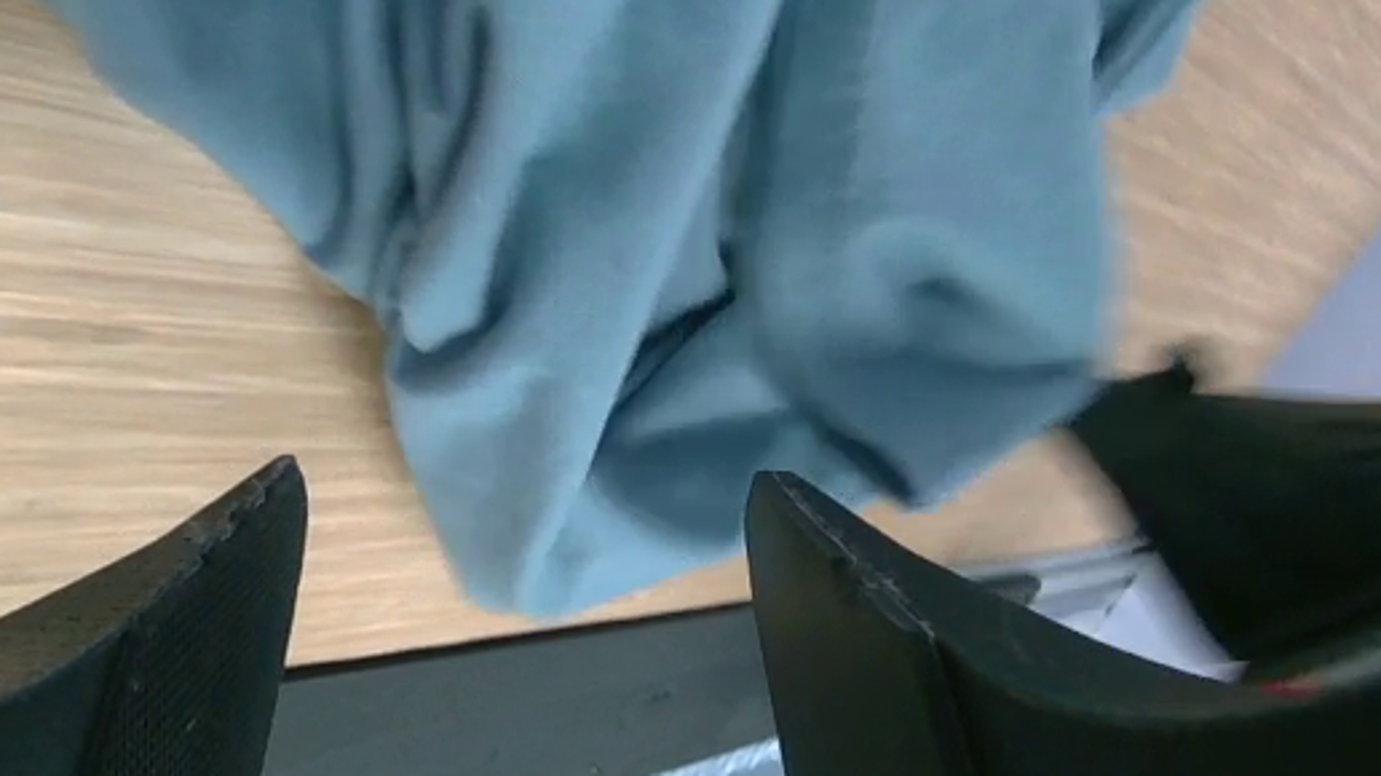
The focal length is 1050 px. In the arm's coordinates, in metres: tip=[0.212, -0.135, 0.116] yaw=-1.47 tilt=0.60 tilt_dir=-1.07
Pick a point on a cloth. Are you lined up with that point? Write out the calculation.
Cloth: pixel (675, 49)
Spot straight below the gripper: (287, 199)
Gap right in the image: about 0.065 m
Gap up in the image: about 0.031 m
Image right, in the arm's axes = (cos(yaw), sin(yaw)) = (cos(-1.47), sin(-1.47)) = (0.101, -0.995)
Image up, in the arm's axes = (-sin(yaw), cos(yaw)) = (0.995, 0.101)
Move = gap right * image right + gap up * image up = 0.065 * (0.101, -0.995) + 0.031 * (0.995, 0.101) = (0.037, -0.062) m
Goal = tip + move = (0.212, -0.135) + (0.037, -0.062) = (0.249, -0.197) m
Distance to move = sqrt(0.037^2 + (-0.062)^2) = 0.072 m
Lined up (within 0.02 m)? 0.072 >= 0.02, so no
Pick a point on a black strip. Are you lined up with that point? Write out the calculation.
Black strip: pixel (402, 750)
Spot straight below the gripper: (287, 199)
Gap right in the image: about 0.014 m
Gap up in the image: about -0.234 m
Image right, in the arm's axes = (cos(yaw), sin(yaw)) = (cos(-1.47), sin(-1.47)) = (0.101, -0.995)
Image up, in the arm's axes = (-sin(yaw), cos(yaw)) = (0.995, 0.101)
Move = gap right * image right + gap up * image up = 0.014 * (0.101, -0.995) + (-0.234) * (0.995, 0.101) = (-0.231, -0.038) m
Goal = tip + move = (0.212, -0.135) + (-0.231, -0.038) = (-0.019, -0.173) m
Distance to move = sqrt((-0.231)^2 + (-0.038)^2) = 0.234 m
Lined up (within 0.02 m)? 0.234 >= 0.02, so no
